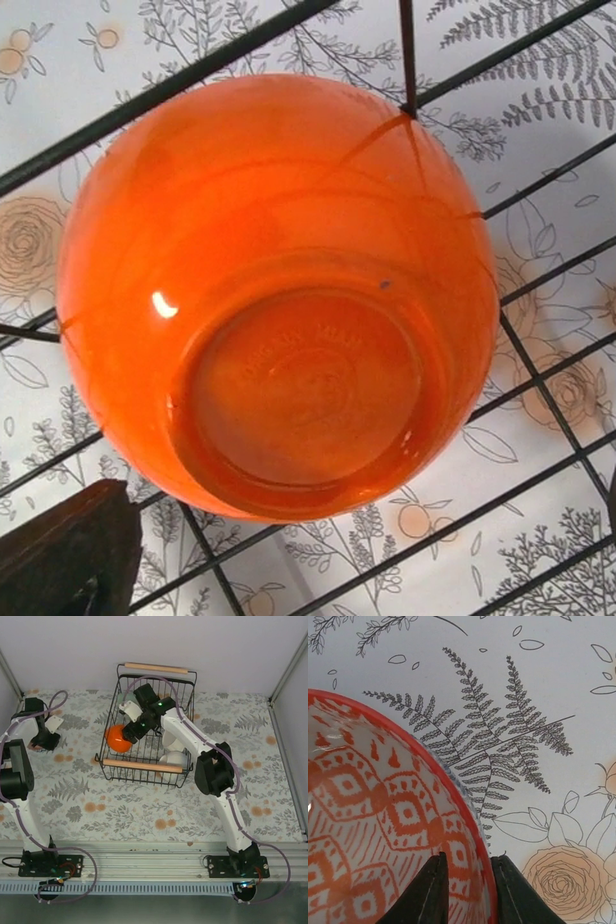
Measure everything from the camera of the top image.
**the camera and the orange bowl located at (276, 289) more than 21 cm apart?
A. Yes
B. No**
B

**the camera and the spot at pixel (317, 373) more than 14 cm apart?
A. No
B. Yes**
A

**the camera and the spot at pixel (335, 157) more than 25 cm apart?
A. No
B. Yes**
A

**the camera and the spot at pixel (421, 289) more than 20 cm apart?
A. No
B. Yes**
A

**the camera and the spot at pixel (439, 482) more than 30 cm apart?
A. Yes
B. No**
B

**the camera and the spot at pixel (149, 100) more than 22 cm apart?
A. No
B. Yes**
A

